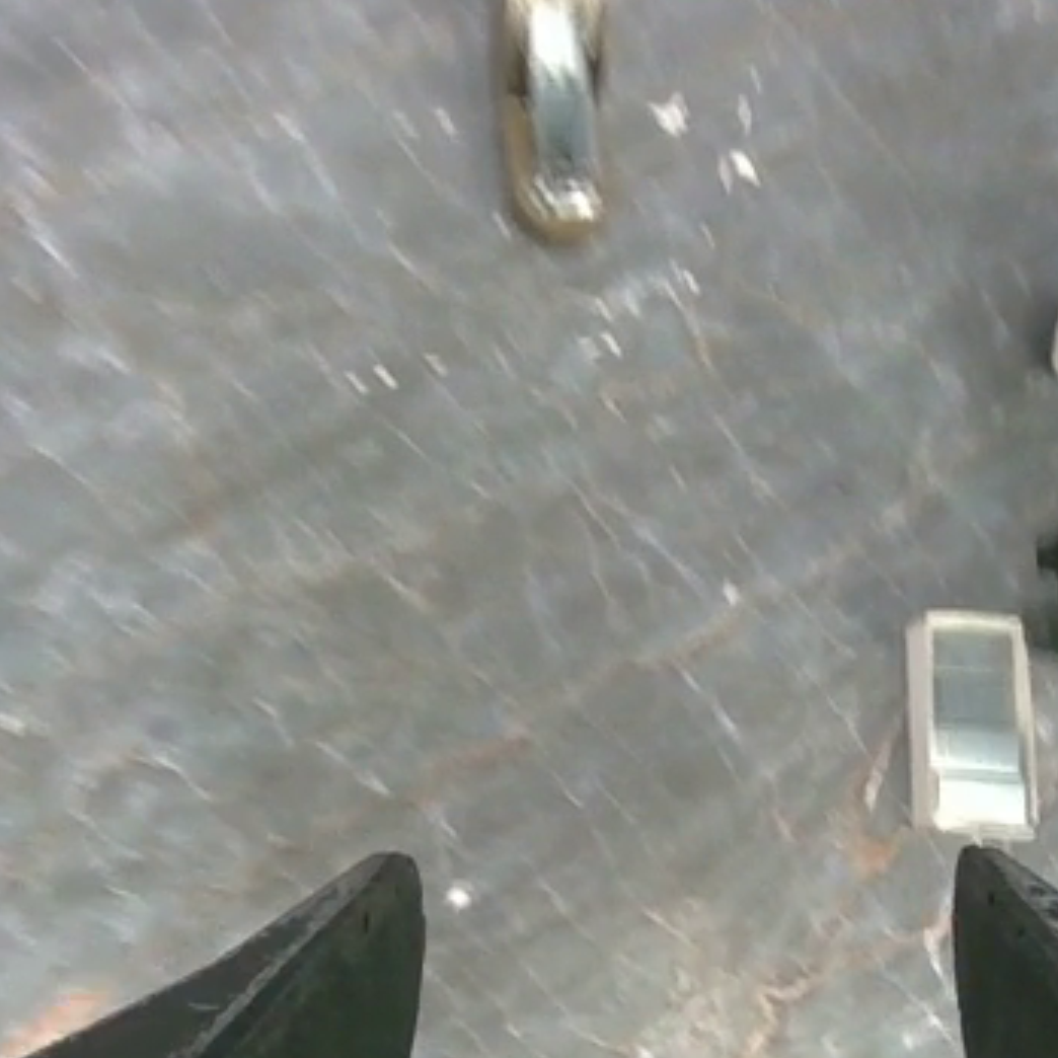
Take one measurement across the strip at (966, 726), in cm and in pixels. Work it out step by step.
True span ~ 3.4 cm
Edges: (907, 729), (1032, 723)
Span in the image = sqrt((1032 - 907)**2 + (729 - 723)**2) = 125 px
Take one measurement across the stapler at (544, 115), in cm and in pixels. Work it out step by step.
True span ~ 2.6 cm
Edges: (500, 115), (597, 115)
Span in the image = 597 - 500 = 97 px
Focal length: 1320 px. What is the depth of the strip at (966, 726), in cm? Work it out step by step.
Distance from the camera = focal length * true span / span in the image = 1320 * 3.4 / 125 = 35.9 cm
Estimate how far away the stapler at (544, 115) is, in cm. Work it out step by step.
Distance from the camera = focal length * true span / span in the image = 1320 * 2.6 / 97 = 35.4 cm
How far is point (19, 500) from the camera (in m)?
0.300
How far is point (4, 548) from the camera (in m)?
0.297
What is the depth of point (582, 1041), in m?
0.311
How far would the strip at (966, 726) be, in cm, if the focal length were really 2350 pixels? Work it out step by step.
Distance from the camera = focal length * true span / span in the image = 2350 * 3.4 / 125 = 63.9 cm
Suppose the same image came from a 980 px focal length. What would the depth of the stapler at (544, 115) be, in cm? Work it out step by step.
Distance from the camera = focal length * true span / span in the image = 980 * 2.6 / 97 = 26.3 cm
